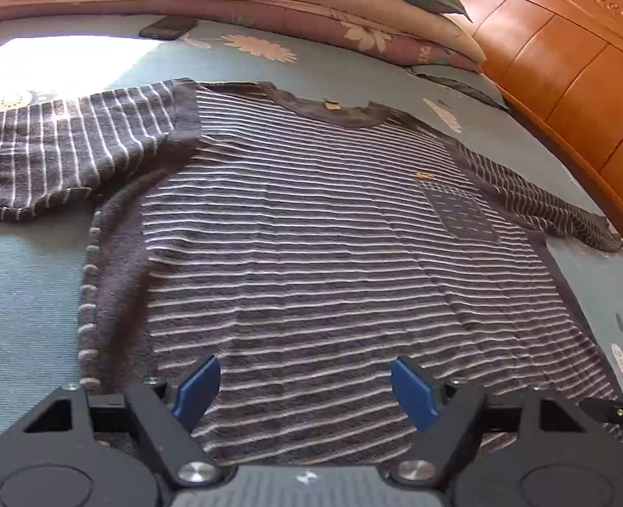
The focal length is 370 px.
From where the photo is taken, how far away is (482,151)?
64.3 centimetres

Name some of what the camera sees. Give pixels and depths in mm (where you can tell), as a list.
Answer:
- wooden headboard [611,101]
- phone [168,26]: 603 mm

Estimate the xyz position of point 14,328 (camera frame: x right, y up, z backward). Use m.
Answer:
(-0.174, -0.041, -0.163)

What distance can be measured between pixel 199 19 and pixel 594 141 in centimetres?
111.2

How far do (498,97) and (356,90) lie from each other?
76.5 centimetres

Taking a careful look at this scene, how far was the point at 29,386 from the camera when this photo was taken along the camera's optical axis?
0.483ft

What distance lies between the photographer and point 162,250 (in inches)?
9.06

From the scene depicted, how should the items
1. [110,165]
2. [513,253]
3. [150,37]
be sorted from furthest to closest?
[150,37]
[513,253]
[110,165]

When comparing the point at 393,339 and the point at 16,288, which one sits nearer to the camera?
the point at 16,288

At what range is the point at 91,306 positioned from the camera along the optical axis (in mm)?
180

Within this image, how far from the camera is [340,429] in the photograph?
19.5 centimetres

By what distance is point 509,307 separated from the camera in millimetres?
334

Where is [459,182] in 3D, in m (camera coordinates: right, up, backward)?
(0.206, 0.101, -0.485)

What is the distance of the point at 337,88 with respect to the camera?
0.597 meters

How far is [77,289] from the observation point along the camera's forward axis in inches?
7.76

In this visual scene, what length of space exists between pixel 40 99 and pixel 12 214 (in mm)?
214

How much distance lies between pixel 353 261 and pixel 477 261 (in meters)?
0.157
